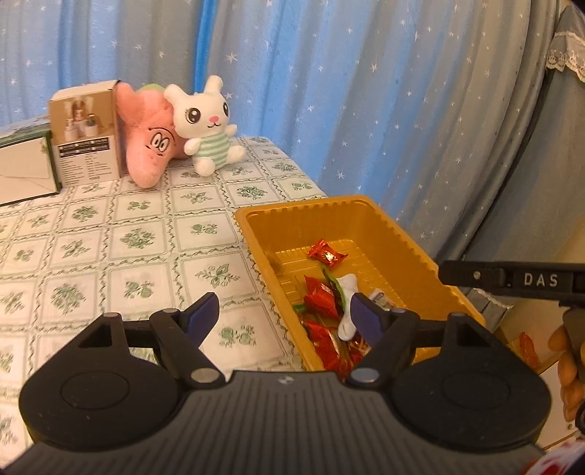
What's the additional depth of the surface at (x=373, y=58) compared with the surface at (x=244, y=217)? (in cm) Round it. 31 cm
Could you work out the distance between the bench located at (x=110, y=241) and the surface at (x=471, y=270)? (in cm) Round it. 41 cm
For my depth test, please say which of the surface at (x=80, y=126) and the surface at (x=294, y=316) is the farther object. The surface at (x=80, y=126)
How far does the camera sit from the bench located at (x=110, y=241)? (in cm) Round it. 33 cm
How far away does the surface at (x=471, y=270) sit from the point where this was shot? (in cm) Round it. 15 cm
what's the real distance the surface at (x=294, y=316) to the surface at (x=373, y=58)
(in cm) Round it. 73 cm
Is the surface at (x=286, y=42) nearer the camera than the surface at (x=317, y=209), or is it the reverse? The surface at (x=317, y=209)
